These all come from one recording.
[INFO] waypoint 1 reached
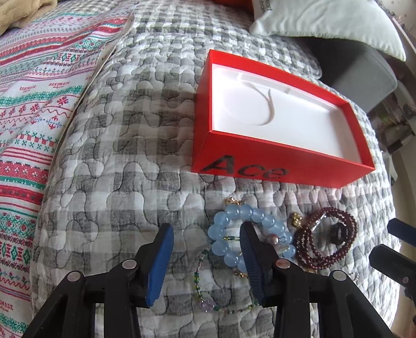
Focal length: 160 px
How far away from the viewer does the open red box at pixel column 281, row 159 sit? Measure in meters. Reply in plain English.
0.132 m, roughly.
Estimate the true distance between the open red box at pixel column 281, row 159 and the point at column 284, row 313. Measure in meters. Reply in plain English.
About 0.105 m, straight-line.
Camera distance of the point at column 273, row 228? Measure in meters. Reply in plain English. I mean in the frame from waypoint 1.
0.153 m.
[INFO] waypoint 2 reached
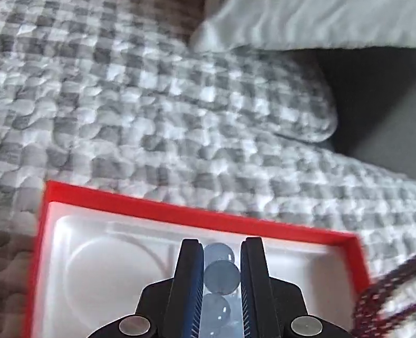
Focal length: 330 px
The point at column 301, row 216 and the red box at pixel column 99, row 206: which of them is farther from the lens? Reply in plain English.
The more distant is the point at column 301, row 216.
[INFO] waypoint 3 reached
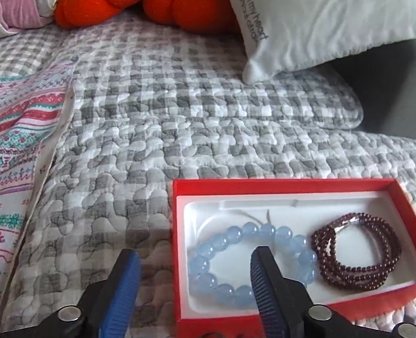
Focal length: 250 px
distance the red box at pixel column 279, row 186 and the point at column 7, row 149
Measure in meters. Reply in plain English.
Best guess: 0.328 m.
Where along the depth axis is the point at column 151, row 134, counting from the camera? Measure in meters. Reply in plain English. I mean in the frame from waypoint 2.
About 0.294 m from the camera.
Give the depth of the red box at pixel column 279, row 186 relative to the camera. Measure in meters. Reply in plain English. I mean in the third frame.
It's about 0.206 m away.
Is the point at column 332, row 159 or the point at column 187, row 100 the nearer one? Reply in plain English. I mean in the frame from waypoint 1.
That's the point at column 332, row 159.
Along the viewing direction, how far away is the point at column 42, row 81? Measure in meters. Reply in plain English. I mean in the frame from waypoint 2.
The camera is 0.282 m from the point at column 42, row 81.
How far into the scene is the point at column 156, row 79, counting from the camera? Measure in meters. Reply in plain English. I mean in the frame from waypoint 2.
About 0.362 m.
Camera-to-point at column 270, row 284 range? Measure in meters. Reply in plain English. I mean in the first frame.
The depth is 0.069 m.
